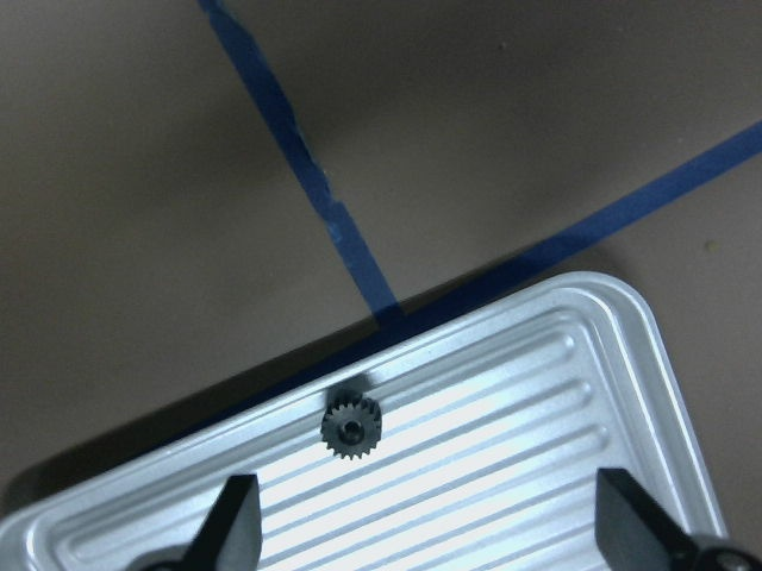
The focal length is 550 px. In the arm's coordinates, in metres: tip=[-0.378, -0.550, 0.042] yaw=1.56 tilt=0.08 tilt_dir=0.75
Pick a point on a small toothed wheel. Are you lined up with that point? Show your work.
Small toothed wheel: at (350, 427)
Where the gripper would land: (408, 418)
Offset right in the picture ≈ -0.022 m
Offset up in the picture ≈ 0.001 m
Picture right, in the arm's axes = (cos(yaw), sin(yaw)) = (cos(1.56), sin(1.56)) = (0.011, 1.000)
Picture up, in the arm's axes = (-sin(yaw), cos(yaw)) = (-1.000, 0.011)
Move = offset right × picture right + offset up × picture up = -0.022 × (0.011, 1.000) + 0.001 × (-1.000, 0.011) = (-0.001, -0.022) m
New position = tip + move = (-0.378, -0.550) + (-0.001, -0.022) = (-0.379, -0.572) m
Length of the move = √((-0.001)² + (-0.022)²) = 0.022 m
Lined up (within 0.02 m)? 0.022 ≥ 0.02, so no
